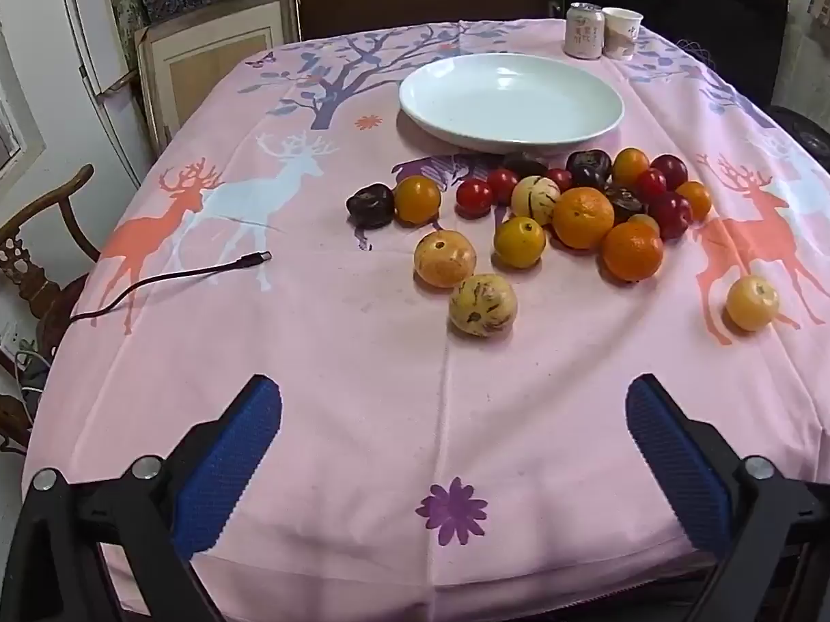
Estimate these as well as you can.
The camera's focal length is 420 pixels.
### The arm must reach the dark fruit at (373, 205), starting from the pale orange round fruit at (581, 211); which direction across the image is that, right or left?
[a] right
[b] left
[b]

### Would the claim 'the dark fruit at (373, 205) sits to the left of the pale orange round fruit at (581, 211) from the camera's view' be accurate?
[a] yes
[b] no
[a]

